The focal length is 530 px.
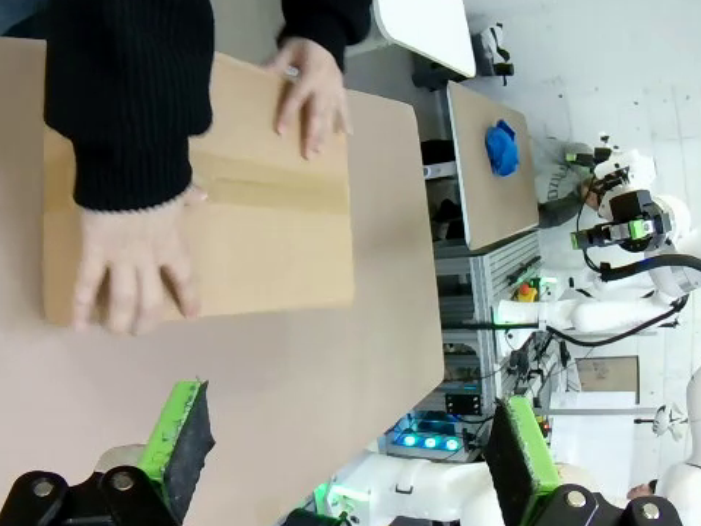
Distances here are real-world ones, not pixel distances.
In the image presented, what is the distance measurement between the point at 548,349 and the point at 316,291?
84.70 inches

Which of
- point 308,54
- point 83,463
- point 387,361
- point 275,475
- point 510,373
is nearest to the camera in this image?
point 83,463

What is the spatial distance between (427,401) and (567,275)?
52.64 inches

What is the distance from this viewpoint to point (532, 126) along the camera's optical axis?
10.049 ft

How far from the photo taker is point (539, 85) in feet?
9.817

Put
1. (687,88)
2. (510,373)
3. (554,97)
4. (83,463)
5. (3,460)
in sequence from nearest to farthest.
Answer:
1. (3,460)
2. (83,463)
3. (510,373)
4. (687,88)
5. (554,97)

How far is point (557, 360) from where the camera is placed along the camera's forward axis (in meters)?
2.493

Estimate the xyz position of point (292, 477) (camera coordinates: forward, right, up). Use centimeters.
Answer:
(69.2, -7.8, -29.8)

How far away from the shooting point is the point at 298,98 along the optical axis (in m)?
0.543

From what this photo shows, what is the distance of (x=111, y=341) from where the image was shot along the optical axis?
478 millimetres

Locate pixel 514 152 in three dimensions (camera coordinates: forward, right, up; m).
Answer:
(1.980, 0.646, 0.431)

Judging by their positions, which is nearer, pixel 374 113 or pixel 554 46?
pixel 374 113

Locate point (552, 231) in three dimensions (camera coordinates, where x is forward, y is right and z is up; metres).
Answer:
(2.912, 1.172, 0.183)

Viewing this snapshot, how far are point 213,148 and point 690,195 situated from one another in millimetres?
3008

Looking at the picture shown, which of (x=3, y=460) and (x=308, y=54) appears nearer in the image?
(x=3, y=460)

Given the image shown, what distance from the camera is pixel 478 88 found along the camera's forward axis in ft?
10.415

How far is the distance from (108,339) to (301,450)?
0.345 metres

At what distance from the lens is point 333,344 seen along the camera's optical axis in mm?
789

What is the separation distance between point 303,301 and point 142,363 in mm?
184

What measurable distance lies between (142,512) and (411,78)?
317.4 cm

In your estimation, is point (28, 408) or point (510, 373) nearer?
point (28, 408)

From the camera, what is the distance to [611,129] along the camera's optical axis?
110.89 inches

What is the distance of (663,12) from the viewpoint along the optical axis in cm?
246.0
